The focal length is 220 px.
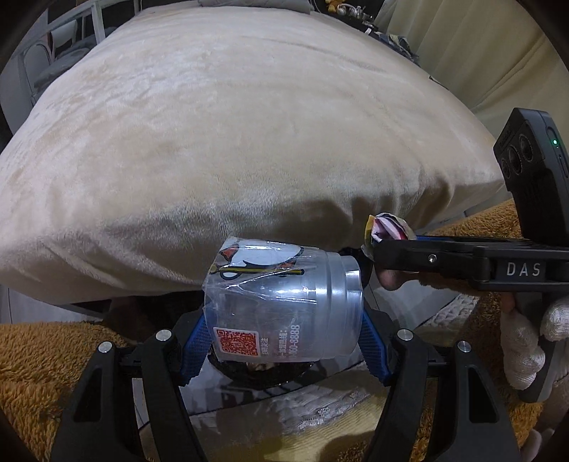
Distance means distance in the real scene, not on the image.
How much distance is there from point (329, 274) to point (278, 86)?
0.721 ft

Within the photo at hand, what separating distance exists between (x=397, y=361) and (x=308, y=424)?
10.94 inches

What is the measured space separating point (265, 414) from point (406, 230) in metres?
0.367

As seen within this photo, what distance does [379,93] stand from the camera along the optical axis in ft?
0.899

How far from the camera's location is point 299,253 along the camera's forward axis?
0.347 ft

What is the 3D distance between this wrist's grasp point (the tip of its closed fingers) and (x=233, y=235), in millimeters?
64

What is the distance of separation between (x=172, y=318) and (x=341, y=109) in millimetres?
487

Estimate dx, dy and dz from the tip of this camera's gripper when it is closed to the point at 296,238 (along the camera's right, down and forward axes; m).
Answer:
(0.011, -0.034, 0.076)

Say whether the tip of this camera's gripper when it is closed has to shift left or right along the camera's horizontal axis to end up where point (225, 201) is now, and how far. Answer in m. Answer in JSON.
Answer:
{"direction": "left", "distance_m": 0.041}

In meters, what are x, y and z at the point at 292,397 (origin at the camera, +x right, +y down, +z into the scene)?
(0.013, 0.320, 0.353)

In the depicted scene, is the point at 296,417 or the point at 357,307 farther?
the point at 296,417

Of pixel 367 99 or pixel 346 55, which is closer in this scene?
pixel 367 99

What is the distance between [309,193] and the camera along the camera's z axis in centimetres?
17.3

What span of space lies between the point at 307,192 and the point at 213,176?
2.89 inches

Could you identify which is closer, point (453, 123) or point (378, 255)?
point (378, 255)

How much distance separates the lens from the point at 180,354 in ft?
0.219

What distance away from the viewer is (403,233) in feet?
0.446

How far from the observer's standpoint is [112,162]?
12.1 cm

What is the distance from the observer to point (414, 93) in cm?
32.6

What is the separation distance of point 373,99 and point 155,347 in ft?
1.173

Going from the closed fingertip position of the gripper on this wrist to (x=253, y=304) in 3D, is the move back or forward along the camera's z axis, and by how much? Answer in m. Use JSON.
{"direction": "back", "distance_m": 0.044}

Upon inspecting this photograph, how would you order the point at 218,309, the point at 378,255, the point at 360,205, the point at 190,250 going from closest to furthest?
the point at 218,309, the point at 378,255, the point at 190,250, the point at 360,205

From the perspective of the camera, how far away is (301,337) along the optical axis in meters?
0.089

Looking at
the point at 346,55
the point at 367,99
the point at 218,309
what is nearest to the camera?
the point at 218,309

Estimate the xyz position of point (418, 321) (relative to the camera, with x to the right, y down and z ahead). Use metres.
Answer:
(0.475, 0.300, 0.638)

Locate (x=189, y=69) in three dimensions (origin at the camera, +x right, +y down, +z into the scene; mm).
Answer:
(-119, -209, 193)

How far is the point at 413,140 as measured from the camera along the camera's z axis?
24.8 centimetres
